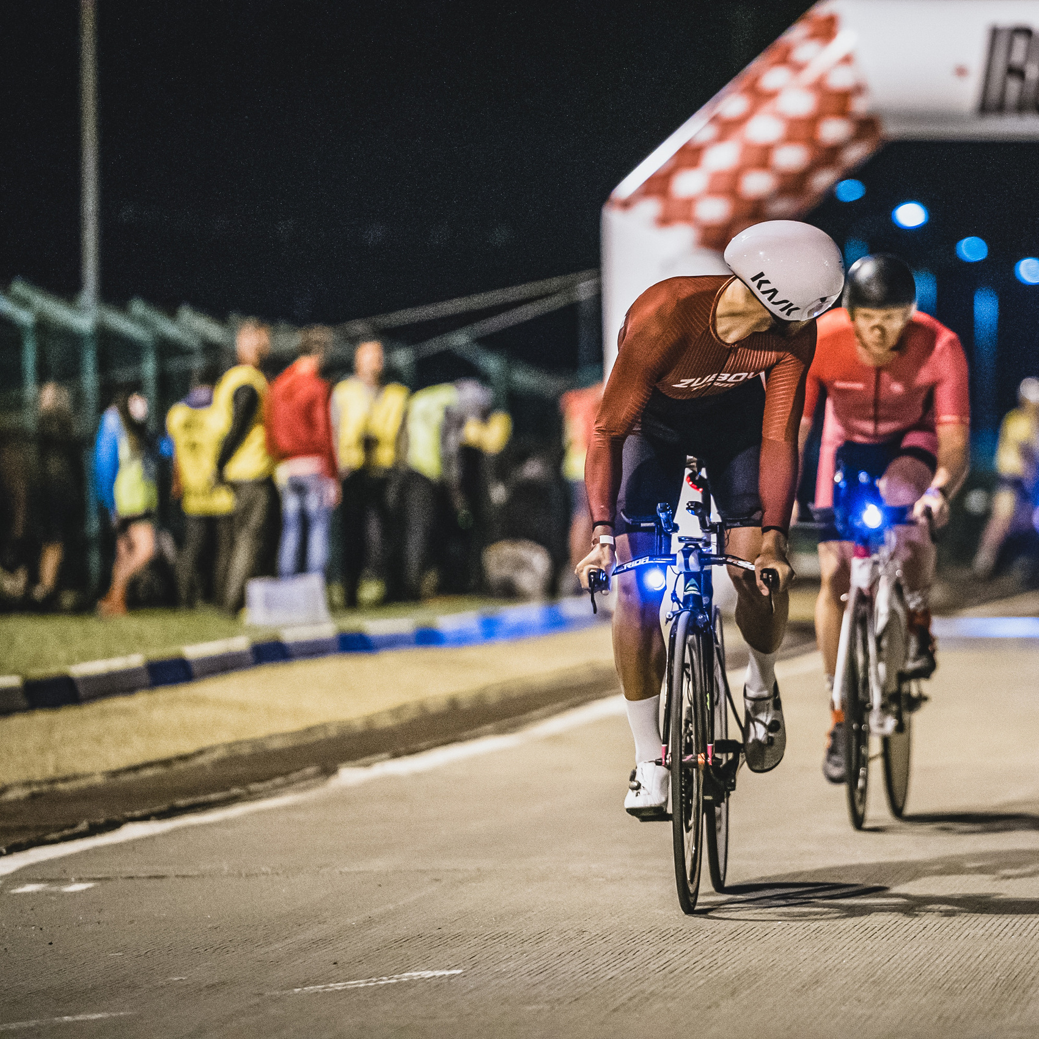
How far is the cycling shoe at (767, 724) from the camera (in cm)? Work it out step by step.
Edges: (773, 687), (772, 768)
Physical span parallel to the image plane ≈ 18.8 cm
Span in the image = √((773 − 772)² + (768 − 687)²) = 81 px
Focal length ≈ 8650 px
Depth = focal length × physical span / span in the image = 8650 × 18.8 / 81 = 2007.7 cm
